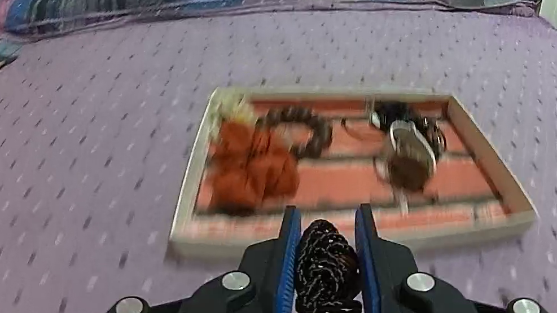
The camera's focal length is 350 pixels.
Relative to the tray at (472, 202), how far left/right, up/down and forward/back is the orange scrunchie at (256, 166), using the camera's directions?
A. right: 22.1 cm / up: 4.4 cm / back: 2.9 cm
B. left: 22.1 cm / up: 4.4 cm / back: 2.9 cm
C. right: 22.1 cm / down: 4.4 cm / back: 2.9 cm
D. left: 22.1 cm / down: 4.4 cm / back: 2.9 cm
B
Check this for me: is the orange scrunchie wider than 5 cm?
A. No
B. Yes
B
